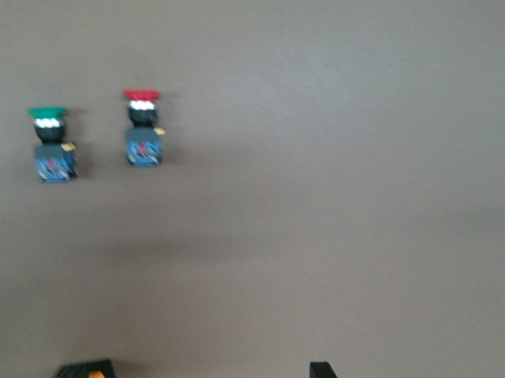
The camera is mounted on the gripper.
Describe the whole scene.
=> Two small toy figures lie near each other on a plain greyish surface, one with a green top and one with a red top. Both have dark and blue parts below. Dark pieces that look like gripper fingertips show at the bottom edge, and the rest of the surface is mostly empty.
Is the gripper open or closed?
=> Open
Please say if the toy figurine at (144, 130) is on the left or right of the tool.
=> Left
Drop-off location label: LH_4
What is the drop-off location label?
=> The drop-off location label is LH_4.
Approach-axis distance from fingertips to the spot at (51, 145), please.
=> 25.3 cm
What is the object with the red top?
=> A small toy figure
